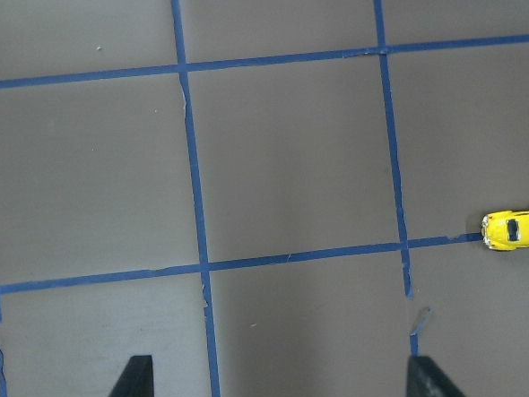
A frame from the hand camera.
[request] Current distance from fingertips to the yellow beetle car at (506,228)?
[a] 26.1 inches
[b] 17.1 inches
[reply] [b]
